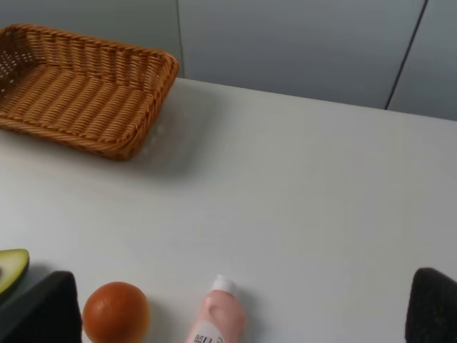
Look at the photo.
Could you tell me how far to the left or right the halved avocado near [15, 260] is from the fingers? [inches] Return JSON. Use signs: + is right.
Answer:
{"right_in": -8.9}
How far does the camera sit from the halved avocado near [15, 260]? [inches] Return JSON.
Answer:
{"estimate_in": 17.9}
